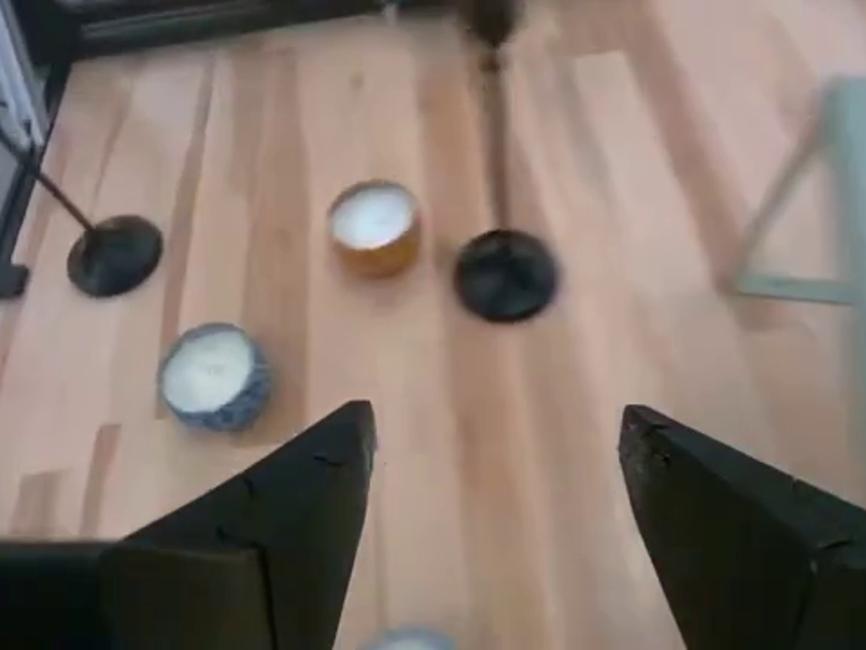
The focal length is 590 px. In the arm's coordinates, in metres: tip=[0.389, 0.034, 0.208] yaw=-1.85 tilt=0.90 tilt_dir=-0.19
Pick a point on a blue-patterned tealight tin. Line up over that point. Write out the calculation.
Blue-patterned tealight tin: at (215, 380)
Spot straight below the gripper: (507, 585)
Offset right in the picture ≈ -0.162 m
Offset up in the picture ≈ 0.105 m
Picture right, in the arm's axes = (cos(yaw), sin(yaw)) = (cos(-1.85), sin(-1.85)) = (-0.276, -0.961)
Picture up, in the arm's axes = (-sin(yaw), cos(yaw)) = (0.961, -0.276)
Move = offset right * picture right + offset up * picture up = -0.162 * (-0.276, -0.961) + 0.105 * (0.961, -0.276) = (0.146, 0.127) m
Goal = tip + move = (0.389, 0.034) + (0.146, 0.127) = (0.535, 0.161) m
Distance to move = sqrt(0.146^2 + 0.127^2) = 0.194 m
Already lined up (within 0.02 m)? 0.194 >= 0.02, so no
